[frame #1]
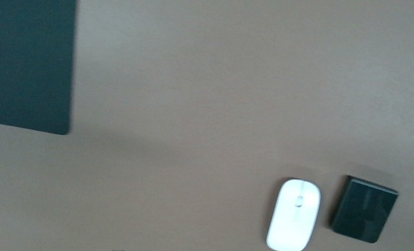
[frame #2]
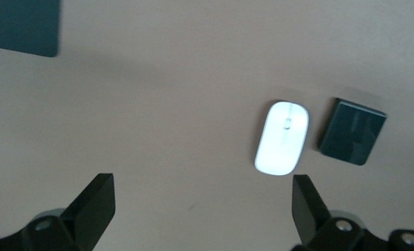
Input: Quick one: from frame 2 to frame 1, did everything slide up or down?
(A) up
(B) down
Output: B
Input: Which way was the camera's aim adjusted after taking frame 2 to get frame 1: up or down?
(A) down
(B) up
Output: B
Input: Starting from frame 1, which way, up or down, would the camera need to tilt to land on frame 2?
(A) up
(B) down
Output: B
